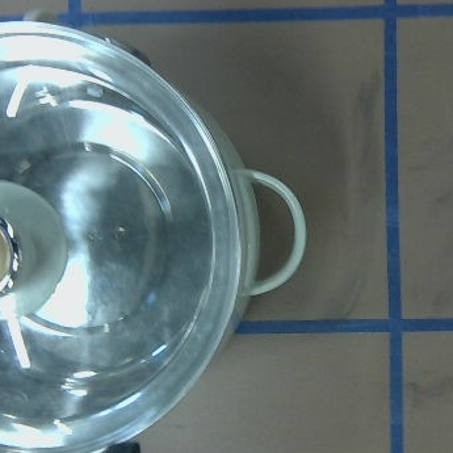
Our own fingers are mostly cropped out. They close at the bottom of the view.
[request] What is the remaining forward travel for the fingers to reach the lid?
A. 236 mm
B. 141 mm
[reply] B
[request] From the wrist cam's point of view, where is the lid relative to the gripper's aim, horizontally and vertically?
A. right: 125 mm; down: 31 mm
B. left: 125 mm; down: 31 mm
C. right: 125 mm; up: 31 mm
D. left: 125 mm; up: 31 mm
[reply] D
